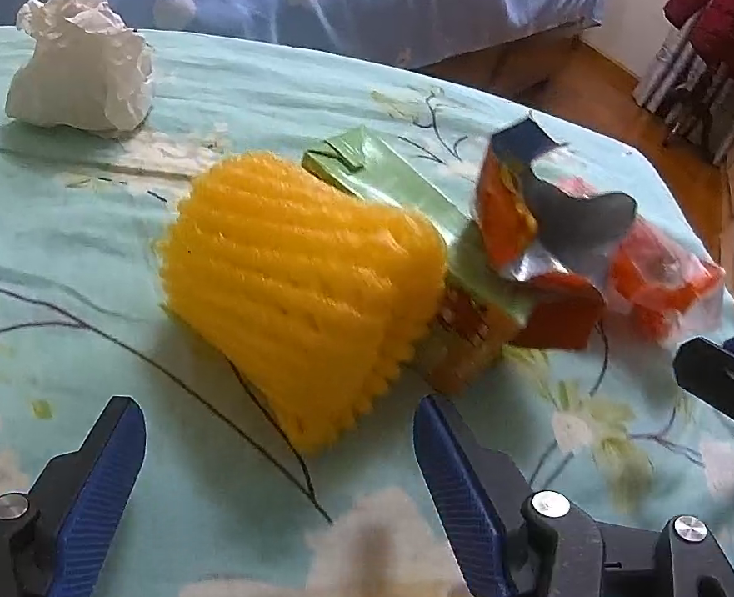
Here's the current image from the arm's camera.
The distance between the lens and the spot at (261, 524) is 13 centimetres.
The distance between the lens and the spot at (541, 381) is 19 centimetres.
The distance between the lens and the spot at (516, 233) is 14 centimetres.
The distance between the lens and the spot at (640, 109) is 198 centimetres.
